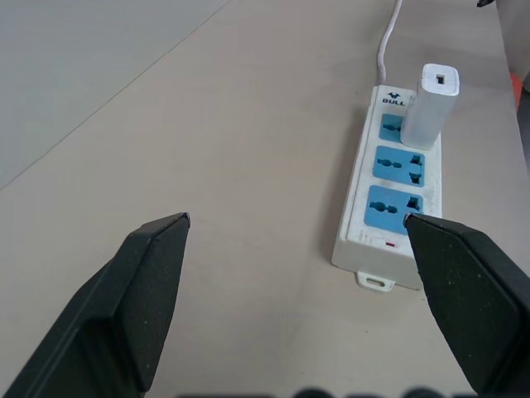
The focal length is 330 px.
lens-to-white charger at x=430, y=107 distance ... 21 cm
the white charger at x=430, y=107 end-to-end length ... 6 cm
